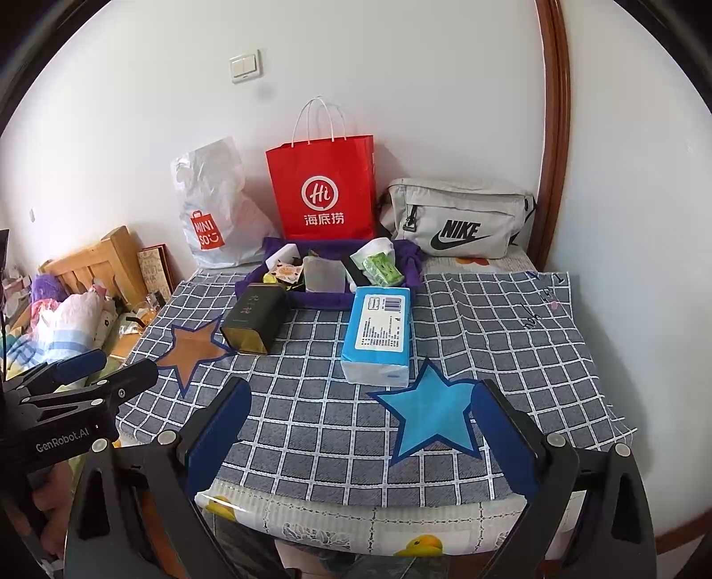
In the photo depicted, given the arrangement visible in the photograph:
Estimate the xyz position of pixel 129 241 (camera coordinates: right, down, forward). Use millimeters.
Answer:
(-927, -246, 781)

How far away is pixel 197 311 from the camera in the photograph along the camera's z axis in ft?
1.770

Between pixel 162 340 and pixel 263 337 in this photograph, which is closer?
pixel 263 337

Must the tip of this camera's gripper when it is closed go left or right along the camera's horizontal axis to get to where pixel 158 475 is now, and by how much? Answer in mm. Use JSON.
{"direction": "left", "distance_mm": 55}

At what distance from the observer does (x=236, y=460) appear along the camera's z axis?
29.2 cm

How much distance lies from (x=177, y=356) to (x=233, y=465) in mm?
264

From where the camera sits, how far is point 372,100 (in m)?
0.544

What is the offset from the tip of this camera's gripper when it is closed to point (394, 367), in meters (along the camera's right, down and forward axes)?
(0.041, 0.046, 0.218)

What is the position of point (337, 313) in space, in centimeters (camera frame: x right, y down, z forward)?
(-4.5, 1.8, 50.8)

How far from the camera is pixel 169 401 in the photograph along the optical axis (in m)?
0.358

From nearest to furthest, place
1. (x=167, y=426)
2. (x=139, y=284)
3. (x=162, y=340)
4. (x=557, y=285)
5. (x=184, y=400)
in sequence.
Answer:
(x=167, y=426) → (x=184, y=400) → (x=162, y=340) → (x=557, y=285) → (x=139, y=284)

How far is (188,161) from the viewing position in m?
0.451

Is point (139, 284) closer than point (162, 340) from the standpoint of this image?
No

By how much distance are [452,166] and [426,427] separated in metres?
0.630

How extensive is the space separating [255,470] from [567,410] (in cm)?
44.1

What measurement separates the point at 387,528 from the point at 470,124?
0.821 meters

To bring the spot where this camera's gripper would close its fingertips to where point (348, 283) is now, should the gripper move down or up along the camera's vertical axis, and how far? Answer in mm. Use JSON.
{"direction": "up", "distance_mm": 78}

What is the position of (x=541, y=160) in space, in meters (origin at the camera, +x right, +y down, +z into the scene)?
(0.512, -0.407, 0.578)

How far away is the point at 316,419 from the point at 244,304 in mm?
233

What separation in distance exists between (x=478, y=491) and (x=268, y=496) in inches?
9.92

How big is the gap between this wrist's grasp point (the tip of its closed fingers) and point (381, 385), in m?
0.264

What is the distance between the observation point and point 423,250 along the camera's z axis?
2.088 feet

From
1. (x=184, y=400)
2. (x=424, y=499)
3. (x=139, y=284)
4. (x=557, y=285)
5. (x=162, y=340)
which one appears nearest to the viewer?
(x=424, y=499)

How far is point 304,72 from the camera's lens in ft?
1.628

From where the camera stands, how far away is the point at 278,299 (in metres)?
0.467

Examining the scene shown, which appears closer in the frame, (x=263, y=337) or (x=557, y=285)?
(x=263, y=337)

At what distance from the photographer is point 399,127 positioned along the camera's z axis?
0.584 m
